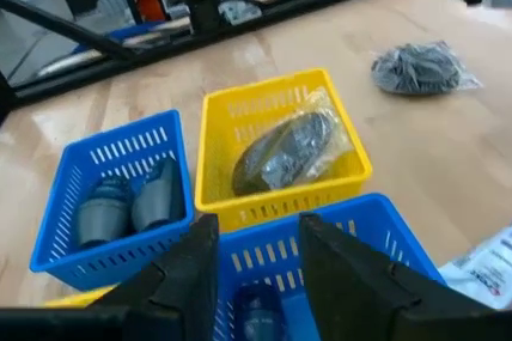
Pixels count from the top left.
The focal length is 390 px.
- Find the depth of the yellow tray seen at [245, 108]. Measure in centimetres. A rough figure will do.
- 37 cm
